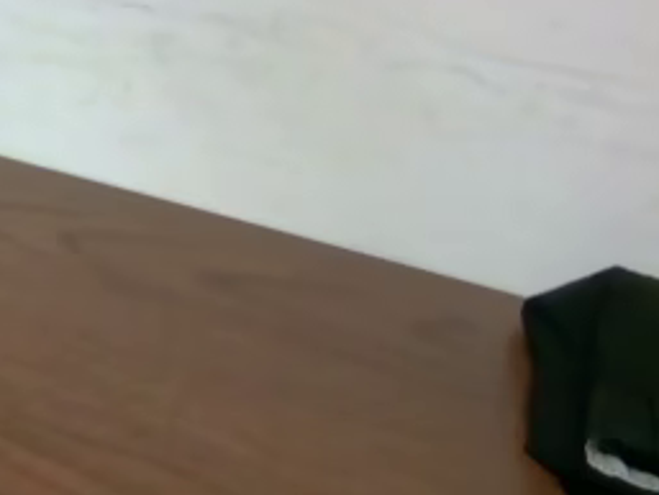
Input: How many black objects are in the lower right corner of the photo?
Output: Just one.
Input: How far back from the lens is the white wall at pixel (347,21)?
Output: That's 58.1 cm.
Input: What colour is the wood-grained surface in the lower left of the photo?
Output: The wood-grained surface is brown.
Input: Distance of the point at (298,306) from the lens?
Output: Looks like 53.9 cm.
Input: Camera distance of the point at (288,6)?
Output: I'd say 58.1 cm.
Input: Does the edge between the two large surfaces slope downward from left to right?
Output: Yes, it does.
